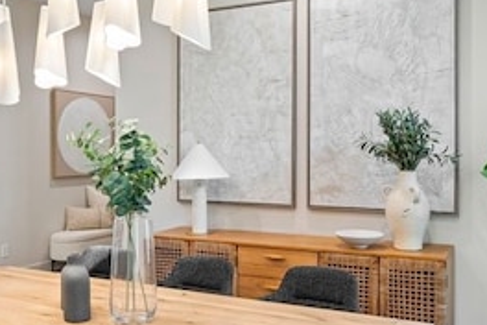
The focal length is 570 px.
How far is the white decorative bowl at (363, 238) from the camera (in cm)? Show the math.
Opposite edges: (335, 236), (385, 239)
Real size ≈ 28.5 cm
Size in pixels = sqrt((385 - 335)^2 + (239 - 236)^2) = 50 px
Depth = focal length * real size / size in pixels = 570 * 28.5 / 50 = 324.9 cm
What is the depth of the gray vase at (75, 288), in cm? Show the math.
Opposite edges: (75, 262), (76, 323)
Real size ≈ 20.1 cm
Size in pixels = sqrt((76 - 75)^2 + (323 - 262)^2) = 61 px
Depth = focal length * real size / size in pixels = 570 * 20.1 / 61 = 187.8 cm
